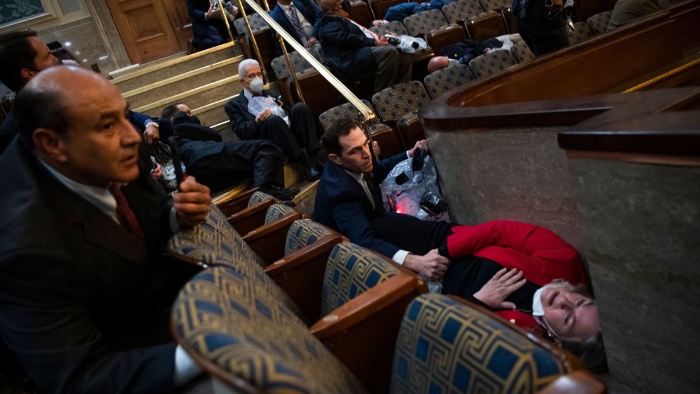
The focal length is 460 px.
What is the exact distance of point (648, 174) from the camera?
65cm

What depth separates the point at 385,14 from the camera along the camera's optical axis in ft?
13.6

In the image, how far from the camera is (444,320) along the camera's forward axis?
0.58 metres

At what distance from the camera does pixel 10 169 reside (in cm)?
62

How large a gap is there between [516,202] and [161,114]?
2197mm

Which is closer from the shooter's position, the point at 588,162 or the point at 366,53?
the point at 588,162

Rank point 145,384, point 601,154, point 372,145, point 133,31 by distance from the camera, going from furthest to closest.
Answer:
point 133,31, point 372,145, point 601,154, point 145,384

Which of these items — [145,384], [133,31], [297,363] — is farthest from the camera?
[133,31]

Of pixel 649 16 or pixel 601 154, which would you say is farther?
pixel 649 16

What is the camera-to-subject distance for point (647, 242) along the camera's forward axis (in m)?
0.70

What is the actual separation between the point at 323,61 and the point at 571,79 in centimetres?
165

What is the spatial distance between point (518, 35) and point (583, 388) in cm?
354

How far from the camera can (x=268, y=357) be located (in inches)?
14.9

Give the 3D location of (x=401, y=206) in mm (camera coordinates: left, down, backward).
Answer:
(-186, 34, -1671)

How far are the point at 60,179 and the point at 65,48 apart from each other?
380 cm

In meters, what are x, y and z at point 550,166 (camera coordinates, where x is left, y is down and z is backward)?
(-0.43, -0.07, -1.00)

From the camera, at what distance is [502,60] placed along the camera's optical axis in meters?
3.01

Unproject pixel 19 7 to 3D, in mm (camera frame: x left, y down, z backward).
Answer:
(2743, -1572, -3846)

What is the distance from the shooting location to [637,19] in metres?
2.08

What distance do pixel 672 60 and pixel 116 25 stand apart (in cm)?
416

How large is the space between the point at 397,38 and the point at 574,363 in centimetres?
275

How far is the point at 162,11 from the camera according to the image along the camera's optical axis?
4266 mm

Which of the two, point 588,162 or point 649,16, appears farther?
point 649,16
